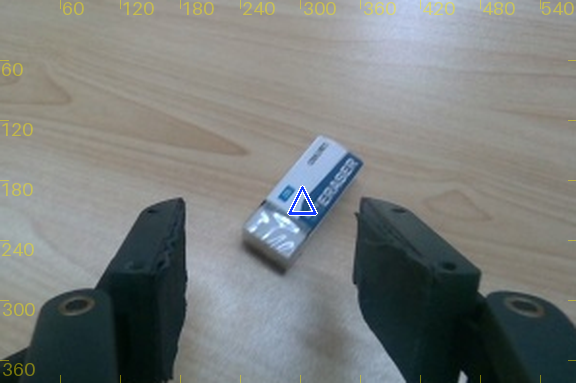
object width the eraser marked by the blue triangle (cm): 1.7
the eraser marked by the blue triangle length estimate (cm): 4.4
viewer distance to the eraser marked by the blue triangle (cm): 12.9
